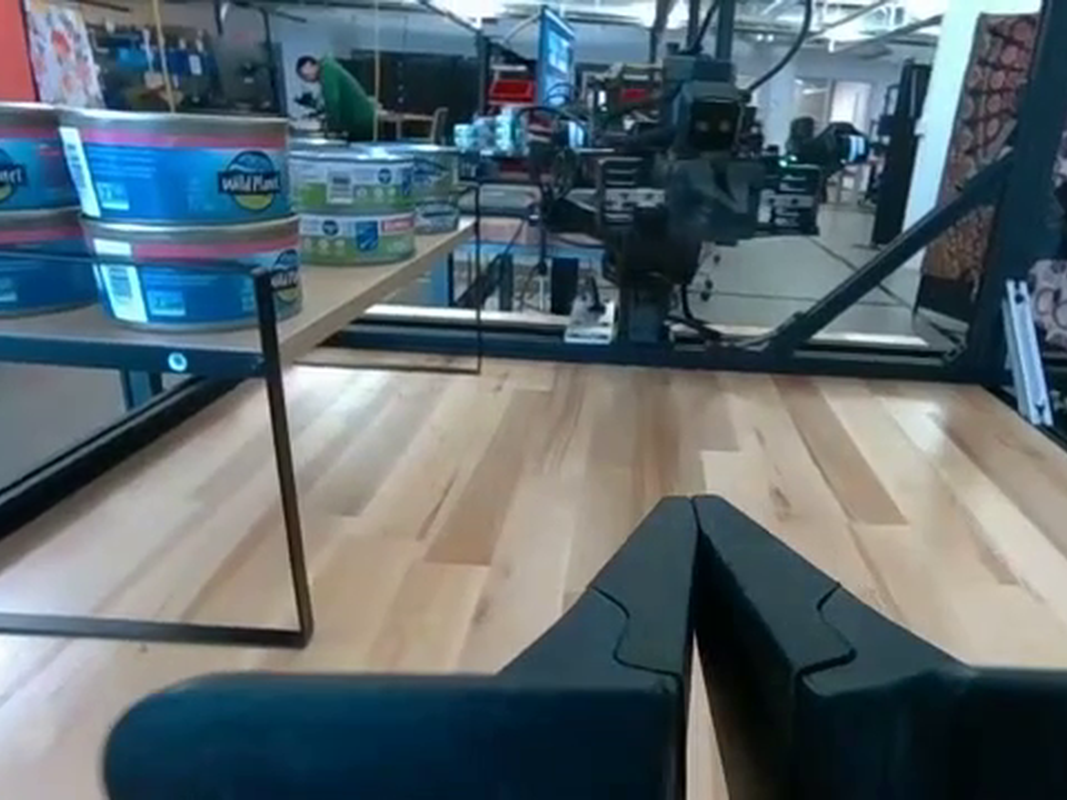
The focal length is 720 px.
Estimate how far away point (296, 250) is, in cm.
33.0
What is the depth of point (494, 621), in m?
0.362
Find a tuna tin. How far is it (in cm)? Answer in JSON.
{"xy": [185, 290], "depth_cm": 29.6}
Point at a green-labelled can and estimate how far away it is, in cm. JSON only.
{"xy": [347, 181], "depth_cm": 43.1}
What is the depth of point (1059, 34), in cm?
67.1
